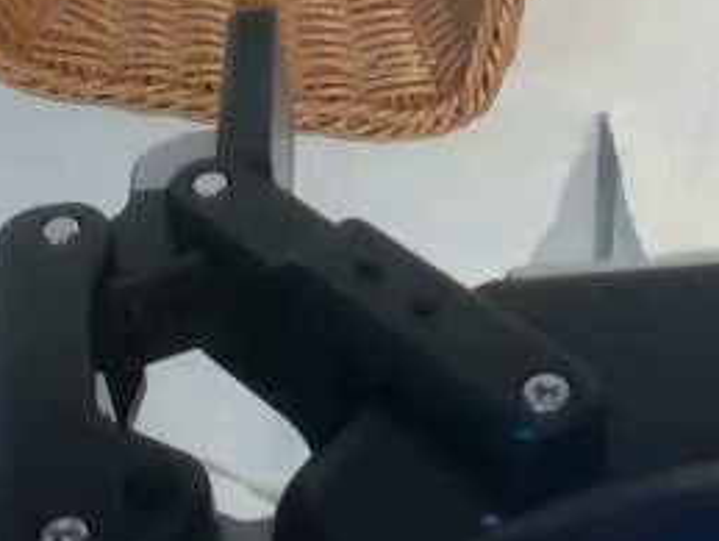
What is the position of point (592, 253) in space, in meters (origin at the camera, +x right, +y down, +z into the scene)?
(0.104, -0.007, 0.749)

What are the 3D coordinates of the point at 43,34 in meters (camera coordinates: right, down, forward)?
(-0.112, -0.084, 0.599)

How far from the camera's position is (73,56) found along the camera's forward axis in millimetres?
599

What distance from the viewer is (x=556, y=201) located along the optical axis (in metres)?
0.728

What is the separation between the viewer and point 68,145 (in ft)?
2.310

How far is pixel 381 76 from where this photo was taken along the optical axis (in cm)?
61.4

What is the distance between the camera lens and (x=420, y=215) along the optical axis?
0.734m

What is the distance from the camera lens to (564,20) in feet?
2.150

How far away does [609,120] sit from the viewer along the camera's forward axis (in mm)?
691

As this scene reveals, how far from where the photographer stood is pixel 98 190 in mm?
723

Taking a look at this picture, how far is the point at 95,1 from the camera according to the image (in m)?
0.612

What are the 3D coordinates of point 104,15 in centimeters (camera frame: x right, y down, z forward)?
(-9.2, -9.2, 61.0)
